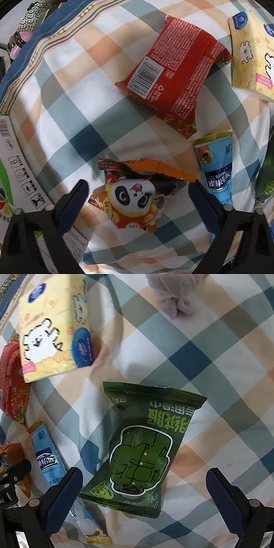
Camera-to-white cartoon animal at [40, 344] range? 9.9 cm
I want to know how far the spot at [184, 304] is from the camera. 11.2 cm
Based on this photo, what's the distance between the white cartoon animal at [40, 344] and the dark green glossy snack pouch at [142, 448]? 11.8 cm
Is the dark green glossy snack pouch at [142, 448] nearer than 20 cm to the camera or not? yes
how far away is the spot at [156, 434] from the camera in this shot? 12.4 cm
